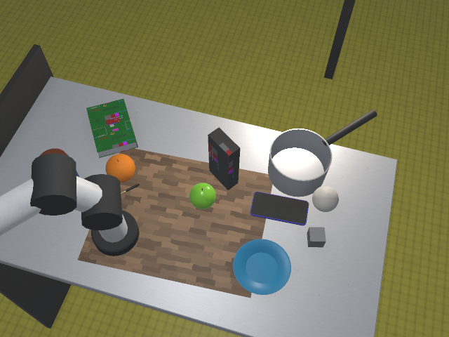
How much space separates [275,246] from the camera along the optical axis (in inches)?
50.16

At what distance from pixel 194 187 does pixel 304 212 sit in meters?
0.309

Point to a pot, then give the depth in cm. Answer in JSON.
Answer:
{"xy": [304, 158], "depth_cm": 142.6}

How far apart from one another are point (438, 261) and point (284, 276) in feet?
4.365

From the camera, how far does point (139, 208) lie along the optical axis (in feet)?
4.408

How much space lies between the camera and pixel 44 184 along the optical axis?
0.986 m

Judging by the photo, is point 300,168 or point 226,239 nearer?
point 226,239

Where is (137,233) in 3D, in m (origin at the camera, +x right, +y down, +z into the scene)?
(-0.229, 0.170, 1.274)

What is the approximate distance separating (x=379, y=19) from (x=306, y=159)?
202.5 centimetres

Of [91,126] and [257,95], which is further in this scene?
[257,95]

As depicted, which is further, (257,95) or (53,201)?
(257,95)

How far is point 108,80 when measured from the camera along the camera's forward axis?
280.1 cm

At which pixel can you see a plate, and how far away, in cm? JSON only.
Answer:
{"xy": [262, 267], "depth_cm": 125.6}

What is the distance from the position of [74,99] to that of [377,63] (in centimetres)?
196.8

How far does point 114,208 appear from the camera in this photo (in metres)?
1.095

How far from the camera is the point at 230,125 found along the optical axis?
1.491 m

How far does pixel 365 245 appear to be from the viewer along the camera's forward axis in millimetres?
1293

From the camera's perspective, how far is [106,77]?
9.226ft

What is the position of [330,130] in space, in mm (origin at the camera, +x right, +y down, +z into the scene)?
(571, -207, 2630)
